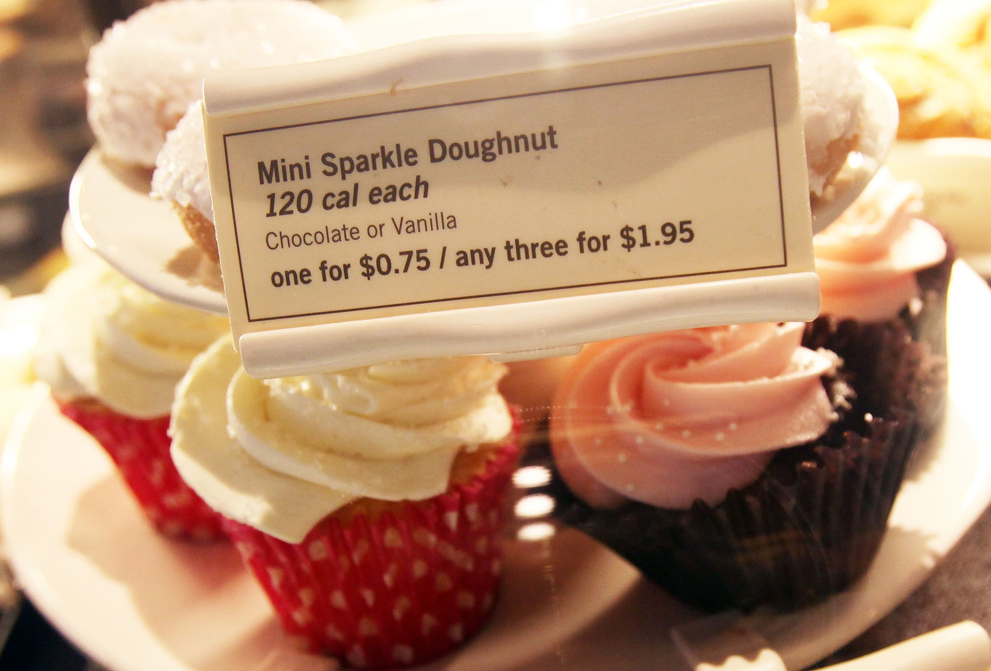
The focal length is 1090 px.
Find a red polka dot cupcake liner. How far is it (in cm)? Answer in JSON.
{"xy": [390, 574], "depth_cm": 23.5}
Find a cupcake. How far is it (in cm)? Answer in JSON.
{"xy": [742, 453], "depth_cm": 21.3}
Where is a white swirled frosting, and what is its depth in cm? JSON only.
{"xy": [328, 435], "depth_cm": 22.3}
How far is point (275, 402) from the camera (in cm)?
22.7
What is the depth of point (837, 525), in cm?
22.3
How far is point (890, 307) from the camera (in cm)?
25.5
